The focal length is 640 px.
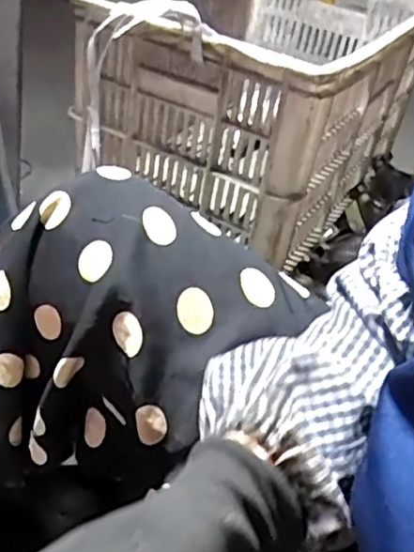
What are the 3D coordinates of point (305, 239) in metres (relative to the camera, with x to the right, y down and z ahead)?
(0.123, -0.046, 0.805)

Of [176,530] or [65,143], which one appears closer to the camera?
[176,530]

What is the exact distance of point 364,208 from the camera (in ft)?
3.029

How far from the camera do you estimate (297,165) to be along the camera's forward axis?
0.646 m

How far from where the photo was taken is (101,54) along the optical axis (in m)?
0.669

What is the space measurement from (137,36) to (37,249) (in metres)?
0.338

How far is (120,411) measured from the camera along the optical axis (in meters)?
0.432

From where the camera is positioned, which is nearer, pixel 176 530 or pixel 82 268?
pixel 176 530

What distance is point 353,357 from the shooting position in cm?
34.6

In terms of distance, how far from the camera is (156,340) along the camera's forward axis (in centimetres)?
39.2

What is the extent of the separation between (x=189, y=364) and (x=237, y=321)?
4.0cm

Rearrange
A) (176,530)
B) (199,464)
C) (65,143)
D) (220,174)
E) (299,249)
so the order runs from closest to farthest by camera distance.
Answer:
(176,530) → (199,464) → (220,174) → (299,249) → (65,143)

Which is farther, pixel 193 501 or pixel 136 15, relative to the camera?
pixel 136 15

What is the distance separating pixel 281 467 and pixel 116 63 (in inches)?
20.33

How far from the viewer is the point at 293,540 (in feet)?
0.975

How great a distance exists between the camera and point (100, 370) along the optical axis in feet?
1.344

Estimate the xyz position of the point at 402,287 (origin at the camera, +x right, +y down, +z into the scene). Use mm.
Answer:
(102, 6, 344)

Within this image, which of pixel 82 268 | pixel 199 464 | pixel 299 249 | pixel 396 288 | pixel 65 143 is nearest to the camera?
pixel 199 464

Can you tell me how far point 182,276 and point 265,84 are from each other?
0.290 m

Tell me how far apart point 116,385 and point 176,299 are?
0.232 ft

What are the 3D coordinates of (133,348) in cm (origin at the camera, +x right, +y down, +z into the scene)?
(-4.5, 4.4, 39.1)

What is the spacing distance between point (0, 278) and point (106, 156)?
363mm

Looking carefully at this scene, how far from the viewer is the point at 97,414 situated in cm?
45.3
